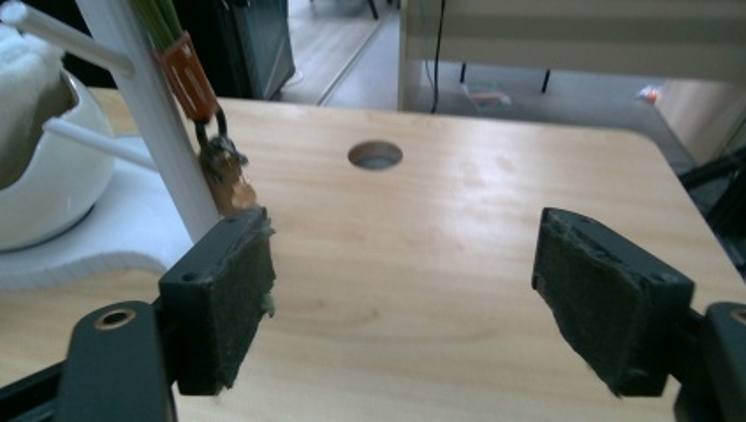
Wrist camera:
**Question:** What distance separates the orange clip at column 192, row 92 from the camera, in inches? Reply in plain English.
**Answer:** The estimated depth of the orange clip at column 192, row 92 from the camera is 6.8 inches.

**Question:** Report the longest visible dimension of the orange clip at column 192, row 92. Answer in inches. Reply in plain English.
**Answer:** The estimate for the length of the orange clip at column 192, row 92 is 1.4 inches.

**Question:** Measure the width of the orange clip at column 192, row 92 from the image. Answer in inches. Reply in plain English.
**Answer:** The width across the orange clip at column 192, row 92 works out to 0.6 inches.

